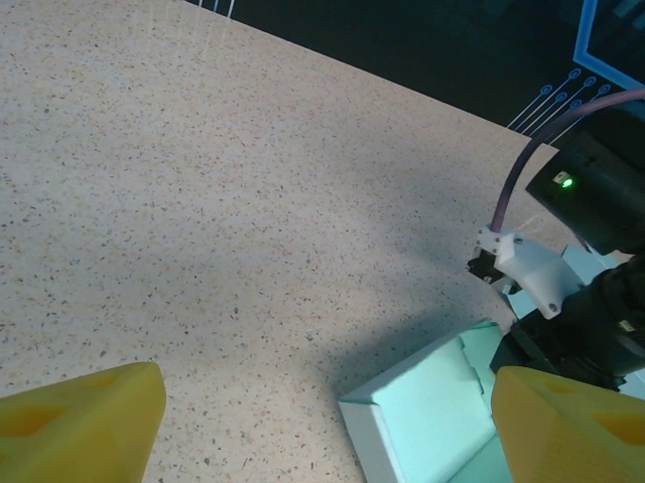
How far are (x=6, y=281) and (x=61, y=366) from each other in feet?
0.23

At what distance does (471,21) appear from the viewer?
53.6 cm

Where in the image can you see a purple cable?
[514, 181]

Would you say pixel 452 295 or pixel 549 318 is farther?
pixel 452 295

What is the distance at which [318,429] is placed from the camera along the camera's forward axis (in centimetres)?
28.9

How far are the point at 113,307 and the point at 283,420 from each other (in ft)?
0.47

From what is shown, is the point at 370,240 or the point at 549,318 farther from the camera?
the point at 370,240

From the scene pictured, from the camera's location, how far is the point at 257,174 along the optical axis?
0.39m

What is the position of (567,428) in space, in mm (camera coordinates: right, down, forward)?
(42, 32, 66)

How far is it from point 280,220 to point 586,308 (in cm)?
25.1

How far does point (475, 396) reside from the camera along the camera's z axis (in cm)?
34.1

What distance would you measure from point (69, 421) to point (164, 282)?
24.5cm

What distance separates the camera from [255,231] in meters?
0.35

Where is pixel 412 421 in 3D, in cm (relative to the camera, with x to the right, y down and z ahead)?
(7.0, 14.0, 30.2)

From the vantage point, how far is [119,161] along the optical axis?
0.33 m

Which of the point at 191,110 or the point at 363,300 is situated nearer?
the point at 363,300

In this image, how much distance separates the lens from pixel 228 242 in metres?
0.34

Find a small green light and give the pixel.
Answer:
[565,182]

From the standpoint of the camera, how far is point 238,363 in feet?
0.95
